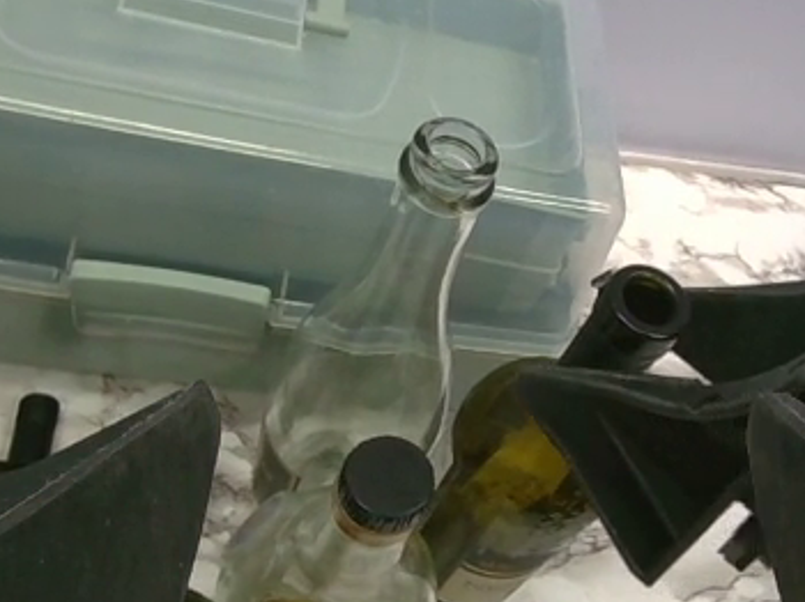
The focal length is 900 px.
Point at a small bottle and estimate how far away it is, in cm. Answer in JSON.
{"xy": [323, 580], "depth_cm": 31.0}
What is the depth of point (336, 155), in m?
0.39
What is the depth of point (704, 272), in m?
0.72
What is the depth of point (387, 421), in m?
0.39
